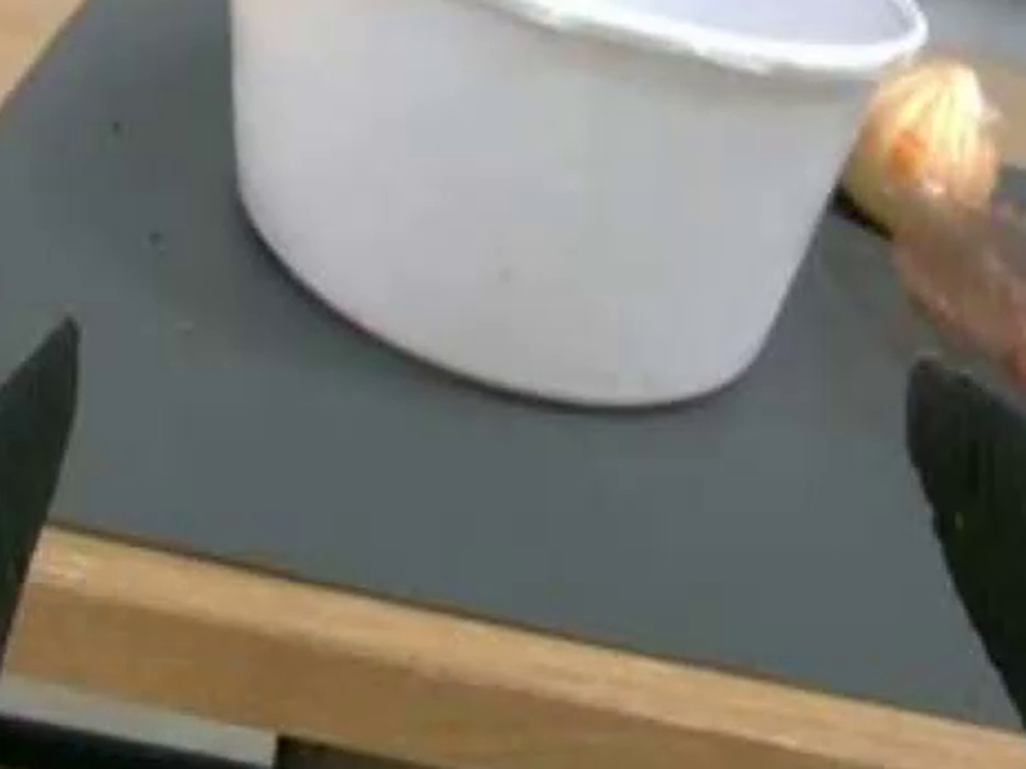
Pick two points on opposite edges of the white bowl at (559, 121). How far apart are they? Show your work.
Physical size ≈ 18.1 cm
Opposite edges: (232, 0), (816, 216)
Size in pixels = √((816 − 232)² + (216 − 0)²) = 623 px
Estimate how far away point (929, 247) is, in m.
0.441
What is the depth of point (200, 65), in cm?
46.1
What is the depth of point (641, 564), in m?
0.285
